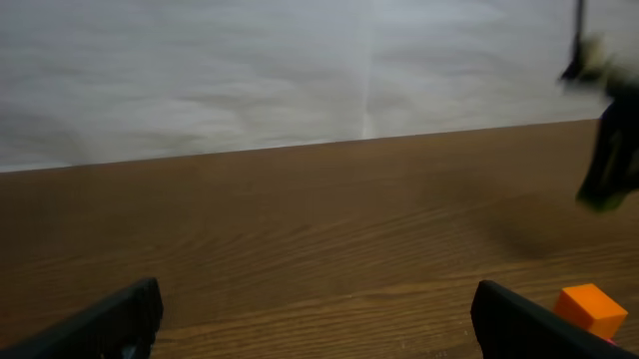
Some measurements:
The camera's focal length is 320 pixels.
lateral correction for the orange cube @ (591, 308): right
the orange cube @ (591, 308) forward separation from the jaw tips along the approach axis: 3.8 in
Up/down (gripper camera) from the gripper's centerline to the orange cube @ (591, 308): down
